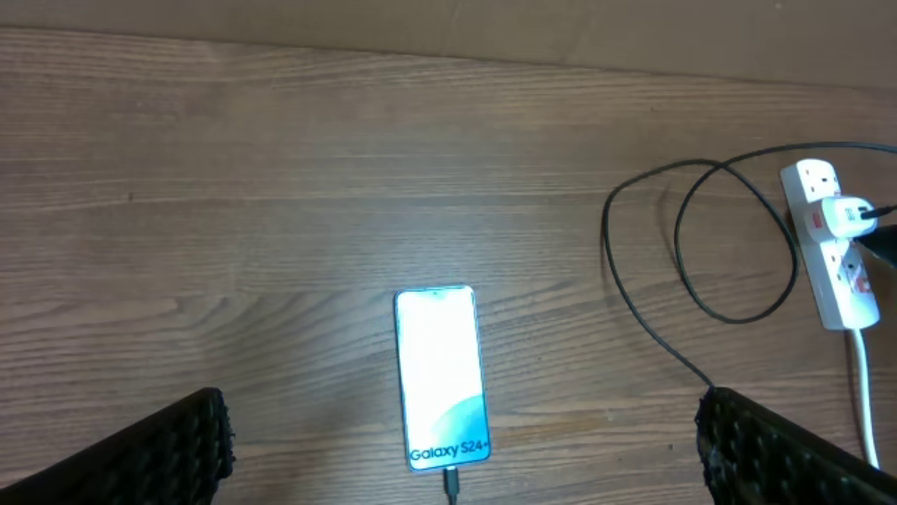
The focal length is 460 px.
Q1. To slide the socket away from the phone, which way do I push it, right or left, from the camera's view?
A1. right

Q2. Suppose I flip the picture like a mirror. Where does the phone land relative to the socket: right or left?
A2. right

Q3. After applying np.flipud to the image, which would appear higher, the phone or the socket?
A3. the phone

